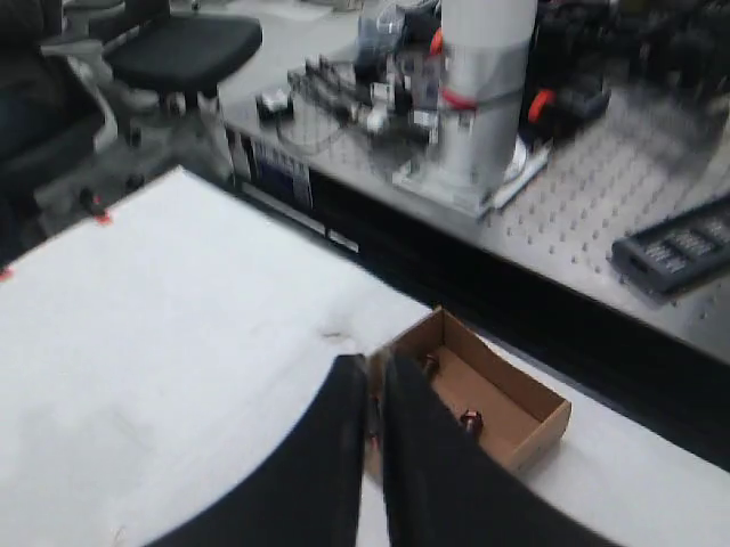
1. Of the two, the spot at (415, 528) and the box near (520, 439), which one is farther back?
The box near (520, 439).
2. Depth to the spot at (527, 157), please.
782 mm.
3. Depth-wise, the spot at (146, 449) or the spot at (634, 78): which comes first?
The spot at (146, 449).
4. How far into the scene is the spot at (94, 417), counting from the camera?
555 mm.
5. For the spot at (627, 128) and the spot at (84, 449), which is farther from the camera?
The spot at (627, 128).
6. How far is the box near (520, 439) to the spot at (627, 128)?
545 mm.
